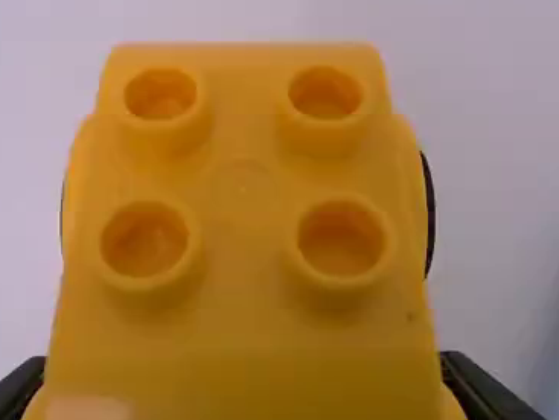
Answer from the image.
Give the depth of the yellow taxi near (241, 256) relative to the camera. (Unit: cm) The yellow taxi near (241, 256) lies at roughly 6 cm from the camera.
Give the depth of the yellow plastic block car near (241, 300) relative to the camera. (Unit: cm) The yellow plastic block car near (241, 300) lies at roughly 6 cm from the camera.
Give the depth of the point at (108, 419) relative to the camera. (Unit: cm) The point at (108, 419) lies at roughly 5 cm from the camera.
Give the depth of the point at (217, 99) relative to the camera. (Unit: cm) The point at (217, 99) lies at roughly 7 cm from the camera.
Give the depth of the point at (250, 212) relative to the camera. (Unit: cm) The point at (250, 212) lies at roughly 6 cm from the camera.
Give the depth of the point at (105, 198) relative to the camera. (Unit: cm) The point at (105, 198) lies at roughly 6 cm from the camera.
